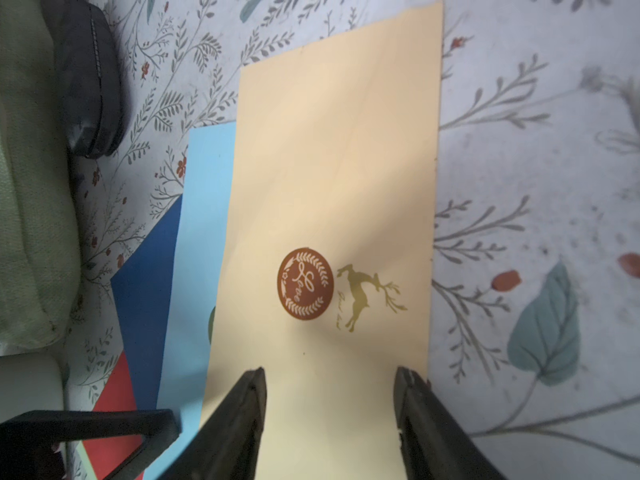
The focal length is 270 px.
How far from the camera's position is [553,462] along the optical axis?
3.02 inches

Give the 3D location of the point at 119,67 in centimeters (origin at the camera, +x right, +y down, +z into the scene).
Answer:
(-19.4, -15.6, 26.3)

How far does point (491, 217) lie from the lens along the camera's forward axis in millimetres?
90

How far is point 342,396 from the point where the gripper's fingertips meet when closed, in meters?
0.021

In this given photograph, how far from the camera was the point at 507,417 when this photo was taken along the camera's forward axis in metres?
0.083

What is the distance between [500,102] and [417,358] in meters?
0.091

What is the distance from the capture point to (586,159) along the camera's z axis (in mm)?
79

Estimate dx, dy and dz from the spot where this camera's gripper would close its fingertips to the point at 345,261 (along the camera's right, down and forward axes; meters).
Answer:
(0.007, -0.040, 0.022)

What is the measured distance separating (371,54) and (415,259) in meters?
0.088

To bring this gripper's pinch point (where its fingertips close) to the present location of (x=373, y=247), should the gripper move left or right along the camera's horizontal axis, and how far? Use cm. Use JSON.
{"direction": "right", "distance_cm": 1.8}

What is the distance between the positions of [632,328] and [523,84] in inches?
2.99

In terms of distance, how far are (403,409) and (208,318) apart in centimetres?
11.7

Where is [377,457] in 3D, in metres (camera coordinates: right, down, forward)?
(0.022, 0.077, 0.103)

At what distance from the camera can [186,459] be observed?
6.3 cm

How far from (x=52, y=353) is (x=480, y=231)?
0.387 meters

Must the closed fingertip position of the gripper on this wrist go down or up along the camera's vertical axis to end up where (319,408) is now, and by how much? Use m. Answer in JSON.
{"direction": "down", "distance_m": 0.019}

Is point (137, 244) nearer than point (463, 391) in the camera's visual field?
No

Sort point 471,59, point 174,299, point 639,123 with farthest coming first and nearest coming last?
1. point 174,299
2. point 471,59
3. point 639,123

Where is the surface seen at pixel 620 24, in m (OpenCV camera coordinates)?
(0.091, -0.061, 0.077)

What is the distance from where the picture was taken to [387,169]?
0.111 meters

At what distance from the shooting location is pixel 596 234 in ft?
0.250

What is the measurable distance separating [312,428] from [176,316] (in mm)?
111

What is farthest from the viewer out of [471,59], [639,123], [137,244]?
[137,244]

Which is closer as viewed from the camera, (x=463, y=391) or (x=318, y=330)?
(x=463, y=391)

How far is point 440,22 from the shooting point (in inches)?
4.14

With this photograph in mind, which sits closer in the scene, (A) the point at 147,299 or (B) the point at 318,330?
(B) the point at 318,330

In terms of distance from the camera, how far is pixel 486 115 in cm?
9.4
